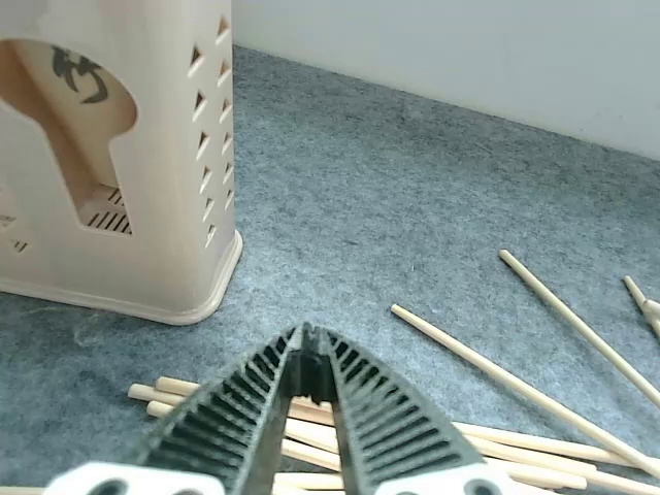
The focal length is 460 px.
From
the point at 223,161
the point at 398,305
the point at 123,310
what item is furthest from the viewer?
the point at 398,305

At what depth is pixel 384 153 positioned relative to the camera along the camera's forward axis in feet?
1.176

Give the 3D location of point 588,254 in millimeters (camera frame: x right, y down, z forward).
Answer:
(161, 4, 307)

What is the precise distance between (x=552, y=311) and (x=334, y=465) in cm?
15.6

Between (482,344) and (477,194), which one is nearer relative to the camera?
(482,344)

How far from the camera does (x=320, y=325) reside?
9.33 inches

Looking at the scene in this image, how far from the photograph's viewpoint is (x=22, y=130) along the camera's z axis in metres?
0.156

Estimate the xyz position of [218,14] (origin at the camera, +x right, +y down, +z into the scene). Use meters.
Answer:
(-0.043, -0.080, 0.159)

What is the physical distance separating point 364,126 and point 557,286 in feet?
0.637

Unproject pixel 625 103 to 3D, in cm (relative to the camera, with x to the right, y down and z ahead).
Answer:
(23.9, -12.2, 39.4)

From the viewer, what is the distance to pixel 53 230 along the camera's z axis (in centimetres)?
19.2

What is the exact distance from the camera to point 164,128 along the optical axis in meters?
0.152

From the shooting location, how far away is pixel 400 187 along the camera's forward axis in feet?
1.084

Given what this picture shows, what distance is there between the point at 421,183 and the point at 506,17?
0.163 meters

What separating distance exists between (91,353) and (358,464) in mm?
172

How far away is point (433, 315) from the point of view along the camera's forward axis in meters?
0.253

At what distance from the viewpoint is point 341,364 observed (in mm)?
113

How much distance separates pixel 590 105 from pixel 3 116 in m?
0.418

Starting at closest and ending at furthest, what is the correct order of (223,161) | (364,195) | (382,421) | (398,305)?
(382,421), (223,161), (398,305), (364,195)

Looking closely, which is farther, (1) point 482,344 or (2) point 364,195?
(2) point 364,195

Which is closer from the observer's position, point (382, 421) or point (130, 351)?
point (382, 421)

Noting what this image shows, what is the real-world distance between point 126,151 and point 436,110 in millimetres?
316

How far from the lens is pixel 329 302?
9.80 inches
